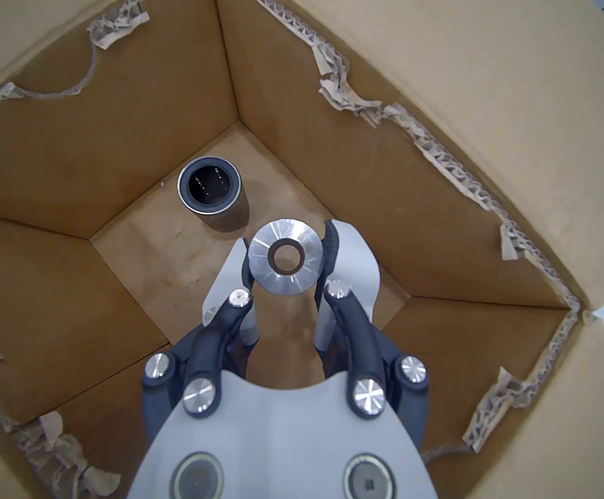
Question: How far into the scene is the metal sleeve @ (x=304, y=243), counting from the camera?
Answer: roughly 4.1 in

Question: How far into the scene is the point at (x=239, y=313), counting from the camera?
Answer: roughly 3.3 in

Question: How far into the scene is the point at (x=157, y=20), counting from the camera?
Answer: roughly 5.1 in

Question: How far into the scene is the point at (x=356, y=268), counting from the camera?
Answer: roughly 3.5 in

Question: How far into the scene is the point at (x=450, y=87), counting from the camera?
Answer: roughly 4.0 in

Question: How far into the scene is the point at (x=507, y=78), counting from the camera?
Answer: roughly 3.8 in

